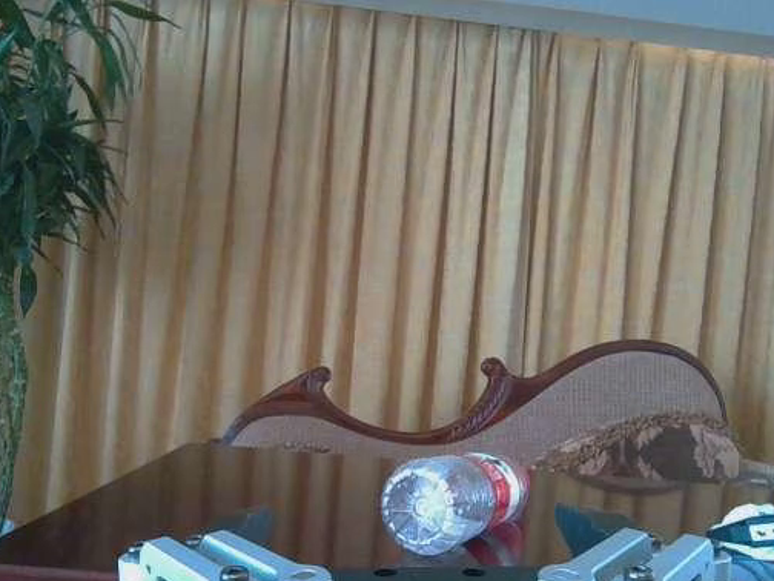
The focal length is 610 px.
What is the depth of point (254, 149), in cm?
246.7
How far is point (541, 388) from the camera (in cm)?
201.6
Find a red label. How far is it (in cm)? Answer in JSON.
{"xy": [502, 491], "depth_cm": 45.9}
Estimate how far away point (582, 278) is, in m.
2.601
